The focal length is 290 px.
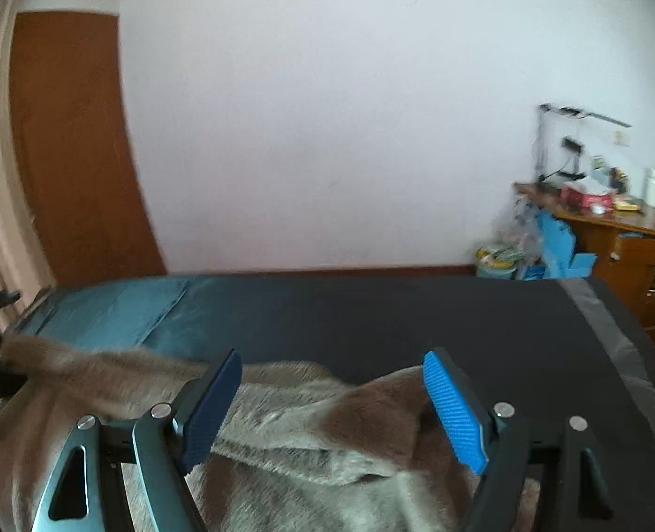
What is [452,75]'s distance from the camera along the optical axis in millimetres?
967

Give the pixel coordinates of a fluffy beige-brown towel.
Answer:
(319, 429)

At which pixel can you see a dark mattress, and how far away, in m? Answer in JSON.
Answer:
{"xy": [385, 311], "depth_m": 0.294}

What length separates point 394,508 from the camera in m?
0.116

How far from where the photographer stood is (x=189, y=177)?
141.9 cm

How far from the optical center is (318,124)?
119.0 cm

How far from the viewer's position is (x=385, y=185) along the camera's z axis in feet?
4.203

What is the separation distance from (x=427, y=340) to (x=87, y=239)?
5.286 ft

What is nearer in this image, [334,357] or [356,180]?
[334,357]

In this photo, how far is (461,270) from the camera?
142.4cm

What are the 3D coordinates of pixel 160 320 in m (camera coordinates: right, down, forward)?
(-0.220, 0.069, 0.327)

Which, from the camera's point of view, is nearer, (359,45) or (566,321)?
(566,321)

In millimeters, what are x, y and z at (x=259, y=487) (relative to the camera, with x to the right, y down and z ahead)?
(-44, 139, 139)

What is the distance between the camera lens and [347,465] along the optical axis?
5.26 inches

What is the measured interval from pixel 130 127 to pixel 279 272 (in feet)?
4.353

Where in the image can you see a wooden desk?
(620, 232)

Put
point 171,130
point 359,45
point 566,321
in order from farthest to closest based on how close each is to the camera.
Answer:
point 171,130, point 359,45, point 566,321

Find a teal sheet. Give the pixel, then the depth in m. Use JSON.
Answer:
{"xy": [118, 307], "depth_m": 0.368}

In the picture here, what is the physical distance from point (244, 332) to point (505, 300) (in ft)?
0.953

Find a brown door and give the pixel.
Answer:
(76, 143)

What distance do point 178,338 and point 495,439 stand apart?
0.322m

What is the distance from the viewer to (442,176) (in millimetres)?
1206
